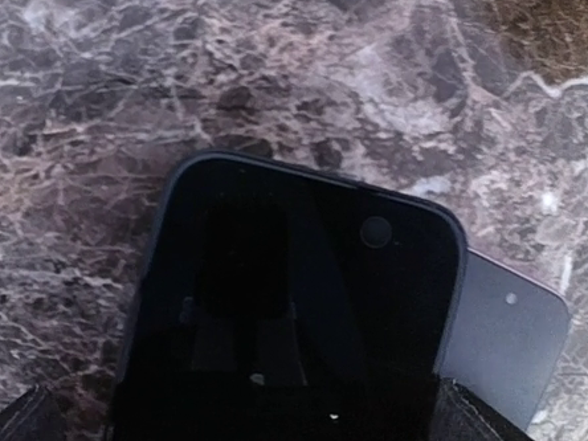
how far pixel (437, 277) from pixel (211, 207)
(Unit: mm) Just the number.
59

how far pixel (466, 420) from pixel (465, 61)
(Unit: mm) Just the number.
94

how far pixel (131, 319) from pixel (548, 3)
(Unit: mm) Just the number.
163

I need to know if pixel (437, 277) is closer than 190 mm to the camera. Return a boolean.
true

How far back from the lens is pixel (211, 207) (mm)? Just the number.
101

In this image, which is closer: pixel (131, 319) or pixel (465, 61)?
pixel (131, 319)

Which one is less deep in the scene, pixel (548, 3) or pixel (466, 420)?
pixel (466, 420)

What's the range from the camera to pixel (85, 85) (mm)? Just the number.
95

